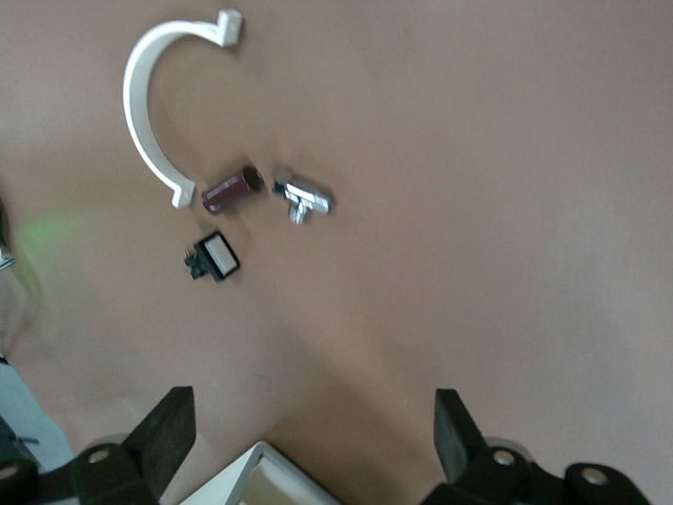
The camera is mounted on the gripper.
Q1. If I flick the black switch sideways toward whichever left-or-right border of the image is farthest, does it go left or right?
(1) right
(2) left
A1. (1) right

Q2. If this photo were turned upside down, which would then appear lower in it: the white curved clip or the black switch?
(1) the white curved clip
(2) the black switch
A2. (1) the white curved clip

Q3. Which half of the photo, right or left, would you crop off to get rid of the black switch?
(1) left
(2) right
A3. (1) left

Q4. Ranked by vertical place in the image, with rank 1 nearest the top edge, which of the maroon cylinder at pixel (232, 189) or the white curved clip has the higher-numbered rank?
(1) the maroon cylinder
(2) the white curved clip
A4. (1) the maroon cylinder

